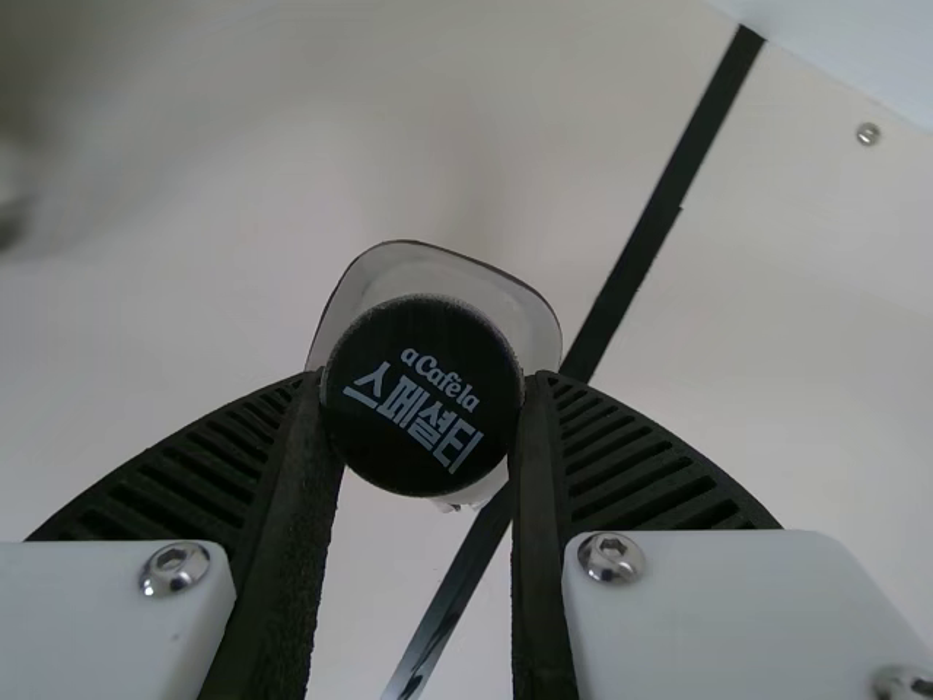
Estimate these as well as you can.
I'm curious how wide the black cap is.

I'd estimate 3.6 cm.

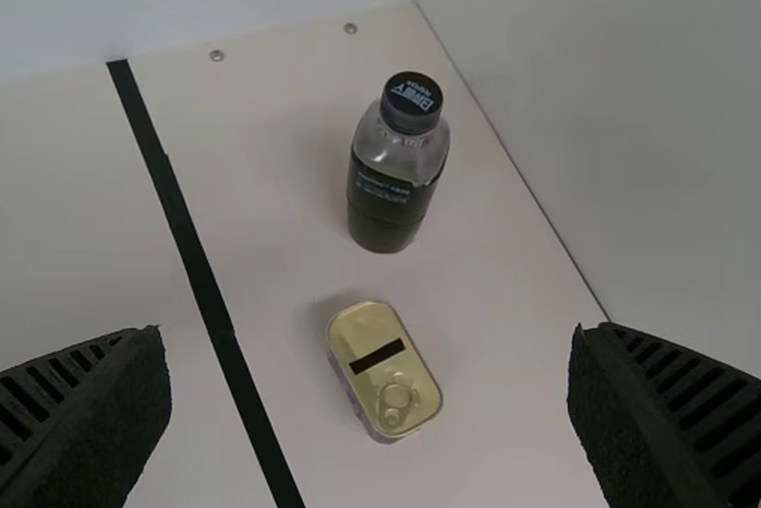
I'm curious how wide the bottle is.

I'd estimate 6.3 cm.

